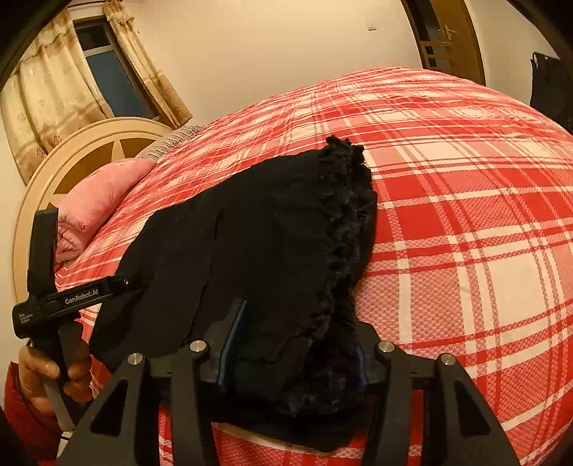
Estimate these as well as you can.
distance camera to the point at (x=139, y=148) (inches) = 48.2
the point at (x=397, y=207) distance to camera (inches) = 6.0
3D distance between the point at (x=327, y=105) and the point at (x=397, y=207) (inches) = 16.7
extra depth of the point at (x=111, y=199) over the point at (x=327, y=105) (inches) = 7.6
the point at (x=447, y=196) depth (inches) = 5.4
the point at (x=153, y=328) or the point at (x=132, y=91) farther away = point at (x=132, y=91)
dist the point at (x=139, y=148) to the point at (x=447, y=196) (inches) = 69.9
the point at (x=111, y=199) to the point at (x=132, y=91) dist (inches) = 56.5
